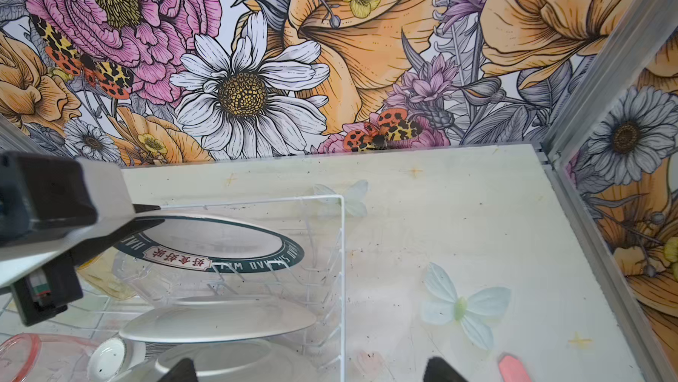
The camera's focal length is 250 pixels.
With 20 inches more along my pointing direction, would I still be short of the dish rack near (308, 218)? Return a boolean.
False
